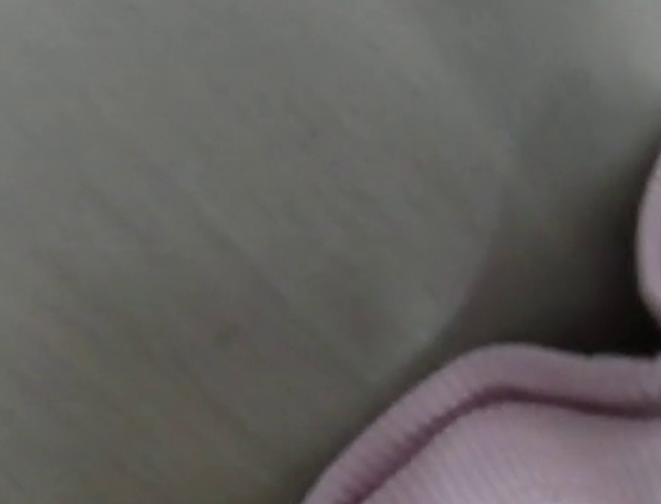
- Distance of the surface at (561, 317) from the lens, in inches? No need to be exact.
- 3 in
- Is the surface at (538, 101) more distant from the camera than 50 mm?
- yep
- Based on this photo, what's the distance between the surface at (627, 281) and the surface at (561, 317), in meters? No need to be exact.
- 0.01 m
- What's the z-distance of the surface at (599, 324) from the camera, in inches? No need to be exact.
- 3 in
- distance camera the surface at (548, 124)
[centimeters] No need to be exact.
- 8 cm
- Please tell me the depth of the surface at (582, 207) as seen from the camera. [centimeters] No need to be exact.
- 8 cm
